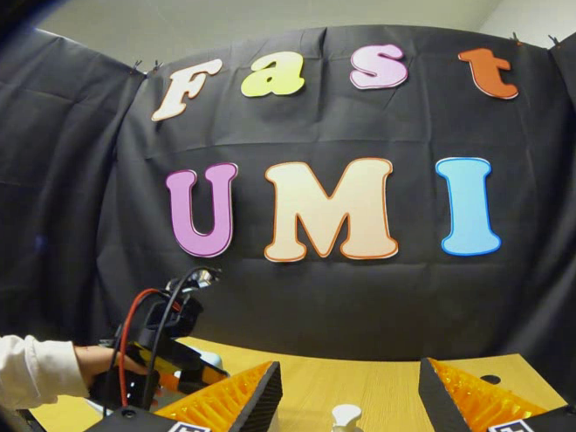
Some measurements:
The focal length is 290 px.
the spot at pixel [192, 103] depth (from camera): 1.079 m.
depth of the spot at pixel [522, 200]: 0.566 m.
the spot at pixel [234, 290] distance from the spot at pixel [192, 103]: 0.889 m.
the spot at pixel [565, 139] camera depth: 0.518 m.
